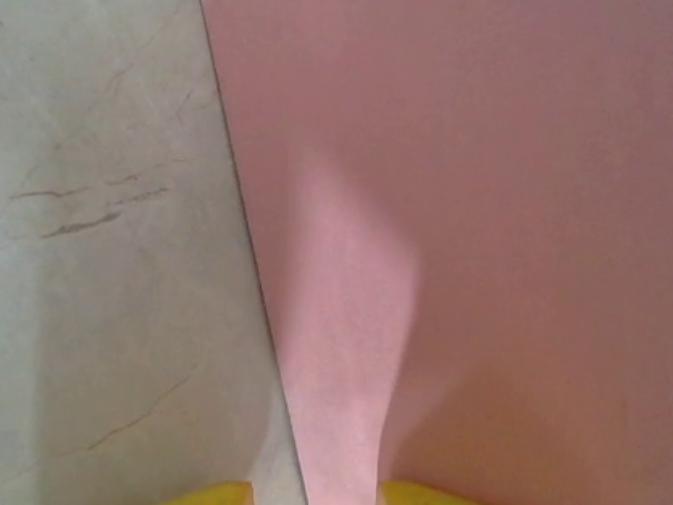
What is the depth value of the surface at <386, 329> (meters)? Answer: 0.085 meters
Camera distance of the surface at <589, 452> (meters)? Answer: 0.072 meters
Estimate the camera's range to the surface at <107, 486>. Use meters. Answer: 0.080 meters
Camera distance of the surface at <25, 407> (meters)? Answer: 0.072 meters
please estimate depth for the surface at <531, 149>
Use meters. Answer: 0.068 meters
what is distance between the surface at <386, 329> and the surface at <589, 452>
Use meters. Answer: 0.028 meters
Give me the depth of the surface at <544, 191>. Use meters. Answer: 0.068 meters
